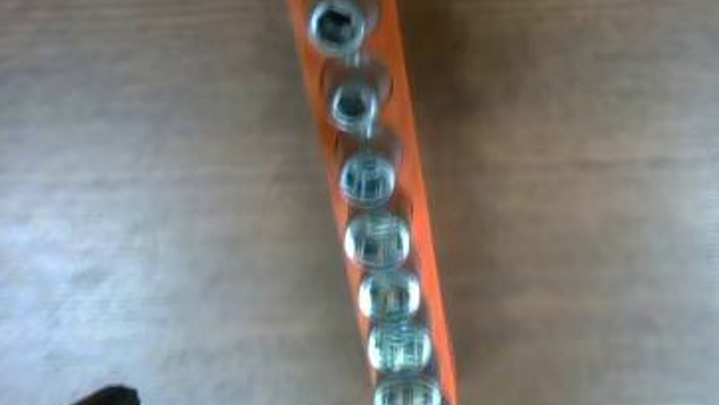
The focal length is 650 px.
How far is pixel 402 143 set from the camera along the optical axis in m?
0.111

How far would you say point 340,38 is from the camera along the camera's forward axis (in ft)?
0.309

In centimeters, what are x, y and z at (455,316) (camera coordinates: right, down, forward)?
(2.2, 2.6, 14.5)

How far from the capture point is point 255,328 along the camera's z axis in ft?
0.499

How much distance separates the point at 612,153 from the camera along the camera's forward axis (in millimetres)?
119

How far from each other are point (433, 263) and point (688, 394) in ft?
0.260

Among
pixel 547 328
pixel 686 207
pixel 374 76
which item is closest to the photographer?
pixel 374 76

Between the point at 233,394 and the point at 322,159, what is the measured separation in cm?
7.2

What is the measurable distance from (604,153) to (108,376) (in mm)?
126

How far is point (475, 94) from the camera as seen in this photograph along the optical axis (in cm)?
11.5

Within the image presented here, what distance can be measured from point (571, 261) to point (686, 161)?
0.104 ft

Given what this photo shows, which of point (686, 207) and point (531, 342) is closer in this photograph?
point (686, 207)

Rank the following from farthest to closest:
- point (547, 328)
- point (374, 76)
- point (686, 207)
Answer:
point (547, 328)
point (686, 207)
point (374, 76)

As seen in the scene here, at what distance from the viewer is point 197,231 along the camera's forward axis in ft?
0.454

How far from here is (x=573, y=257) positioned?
0.133 m

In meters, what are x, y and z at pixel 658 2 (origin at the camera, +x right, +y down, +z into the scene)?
(0.051, -0.034, 0.103)

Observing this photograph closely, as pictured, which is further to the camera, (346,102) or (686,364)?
(686,364)

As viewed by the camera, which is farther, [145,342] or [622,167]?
[145,342]

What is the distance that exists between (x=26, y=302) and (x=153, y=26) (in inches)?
2.94

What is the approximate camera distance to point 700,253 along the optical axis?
0.129 meters

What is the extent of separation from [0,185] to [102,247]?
22 millimetres

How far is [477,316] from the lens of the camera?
14.5cm

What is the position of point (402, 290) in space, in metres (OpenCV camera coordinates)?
(0.008, 0.016, 0.120)
